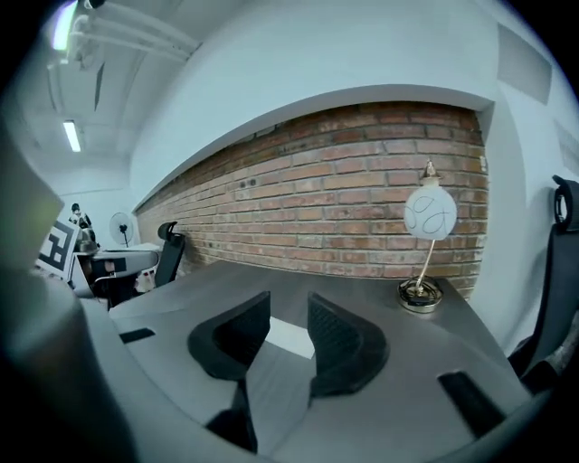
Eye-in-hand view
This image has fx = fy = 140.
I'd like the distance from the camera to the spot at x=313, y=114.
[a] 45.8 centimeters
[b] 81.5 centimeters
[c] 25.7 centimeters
a

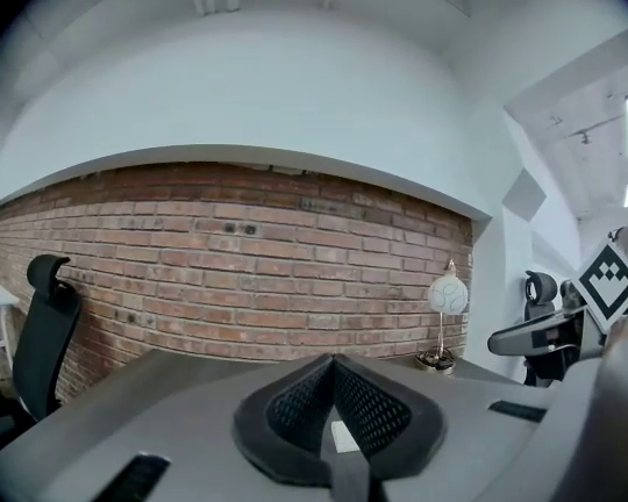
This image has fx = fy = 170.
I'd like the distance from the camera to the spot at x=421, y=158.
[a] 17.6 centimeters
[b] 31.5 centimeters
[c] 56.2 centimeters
c

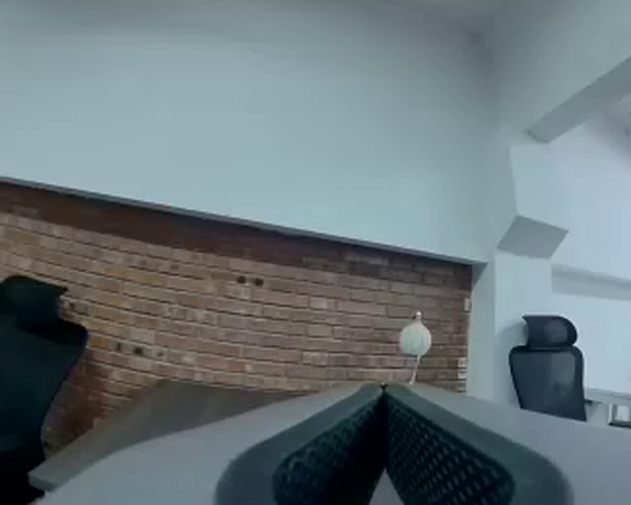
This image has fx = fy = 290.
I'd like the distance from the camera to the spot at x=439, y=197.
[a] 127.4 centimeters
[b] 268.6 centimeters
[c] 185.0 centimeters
a

